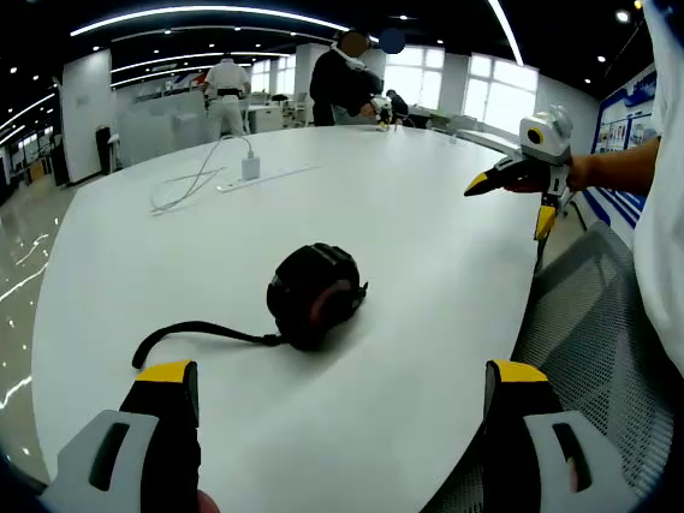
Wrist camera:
camera-to-tape measure located at (315, 294) distance ... 0.196 m.
the surface at (530, 300) camera range ... 0.313 m.
the surface at (342, 142) camera range ... 0.984 m.
the surface at (210, 251) distance to camera ... 0.337 m.
3D distance between the surface at (530, 300) and the tape measure located at (315, 294) ... 0.337 m.
how much farther the surface at (147, 174) is than the surface at (292, 391) ... 0.418 m.
camera depth of the surface at (273, 359) ... 0.216 m.
